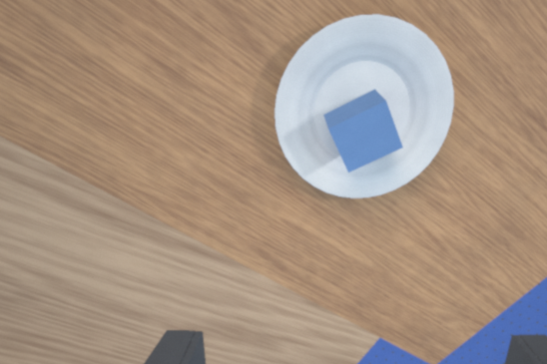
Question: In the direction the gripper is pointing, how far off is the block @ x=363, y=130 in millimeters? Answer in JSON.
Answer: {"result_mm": 189}

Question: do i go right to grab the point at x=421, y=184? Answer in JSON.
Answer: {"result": true}

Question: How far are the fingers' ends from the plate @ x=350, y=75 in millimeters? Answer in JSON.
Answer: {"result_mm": 240}

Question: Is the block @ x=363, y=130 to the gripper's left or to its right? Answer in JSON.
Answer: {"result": "right"}

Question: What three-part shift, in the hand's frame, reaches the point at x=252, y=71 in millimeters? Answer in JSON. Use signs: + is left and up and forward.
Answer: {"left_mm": 59, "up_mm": 91, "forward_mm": 222}

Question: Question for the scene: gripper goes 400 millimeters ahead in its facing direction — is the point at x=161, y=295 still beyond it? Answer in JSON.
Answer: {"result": false}

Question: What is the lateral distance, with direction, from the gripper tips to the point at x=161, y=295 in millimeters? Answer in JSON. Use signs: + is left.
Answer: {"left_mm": 172}

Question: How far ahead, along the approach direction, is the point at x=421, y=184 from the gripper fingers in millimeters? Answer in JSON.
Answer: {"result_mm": 248}

